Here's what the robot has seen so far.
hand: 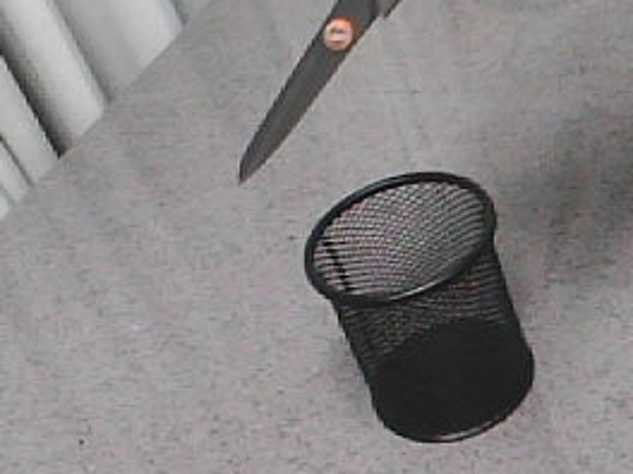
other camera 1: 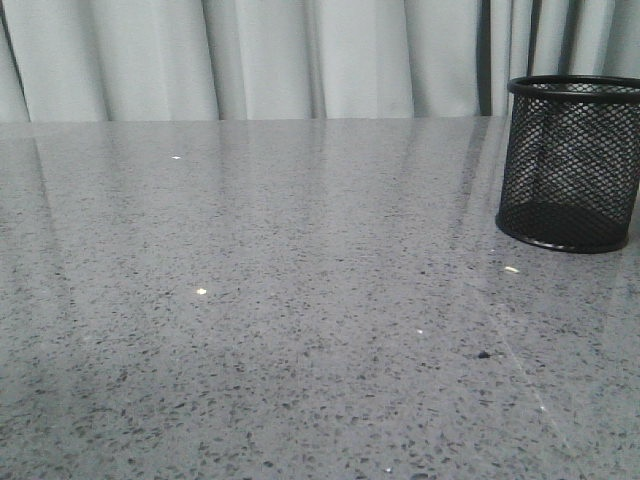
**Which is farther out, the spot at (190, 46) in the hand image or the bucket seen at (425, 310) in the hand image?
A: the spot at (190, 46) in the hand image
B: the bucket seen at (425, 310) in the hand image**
A

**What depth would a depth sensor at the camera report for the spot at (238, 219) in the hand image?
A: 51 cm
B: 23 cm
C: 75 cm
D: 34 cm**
C

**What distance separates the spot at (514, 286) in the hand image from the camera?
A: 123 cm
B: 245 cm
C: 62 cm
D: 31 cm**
C

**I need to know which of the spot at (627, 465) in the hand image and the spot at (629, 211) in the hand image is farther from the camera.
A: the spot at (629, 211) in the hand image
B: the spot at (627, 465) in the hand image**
A

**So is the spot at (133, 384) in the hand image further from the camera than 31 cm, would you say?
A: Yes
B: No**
A

